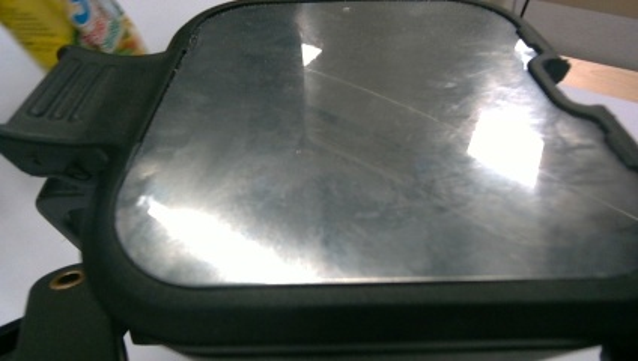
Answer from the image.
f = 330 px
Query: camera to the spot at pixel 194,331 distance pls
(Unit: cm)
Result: 5.8 centimeters
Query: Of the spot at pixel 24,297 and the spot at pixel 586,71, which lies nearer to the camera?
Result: the spot at pixel 24,297
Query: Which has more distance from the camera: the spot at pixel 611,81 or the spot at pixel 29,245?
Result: the spot at pixel 611,81
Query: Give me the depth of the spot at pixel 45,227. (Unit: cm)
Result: 17.8 centimeters
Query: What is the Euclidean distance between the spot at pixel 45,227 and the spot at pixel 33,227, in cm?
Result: 0.7 centimeters
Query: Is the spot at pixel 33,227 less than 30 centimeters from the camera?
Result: yep
